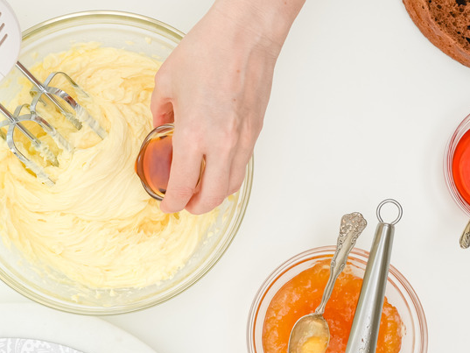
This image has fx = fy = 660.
Checking: how far is the spoon with jam at (314, 322) from my camera right now? approximately 52.4 cm
Camera distance of the small glass bowl of red liquid at (156, 161)? approximately 52.6 cm
